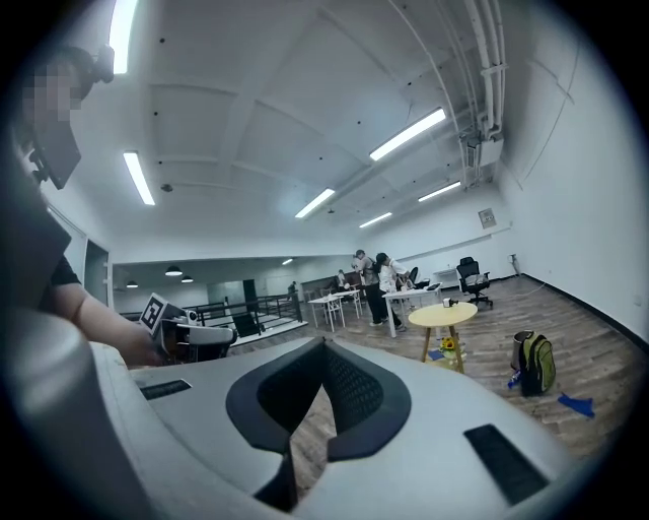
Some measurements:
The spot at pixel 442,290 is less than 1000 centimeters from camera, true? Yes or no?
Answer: yes
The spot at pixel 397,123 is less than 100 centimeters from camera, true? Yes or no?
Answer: no
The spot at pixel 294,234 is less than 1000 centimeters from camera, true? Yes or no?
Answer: yes
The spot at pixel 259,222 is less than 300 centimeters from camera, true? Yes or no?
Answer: no
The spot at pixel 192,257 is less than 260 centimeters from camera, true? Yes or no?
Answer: no
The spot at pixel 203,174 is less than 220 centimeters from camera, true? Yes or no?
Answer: no
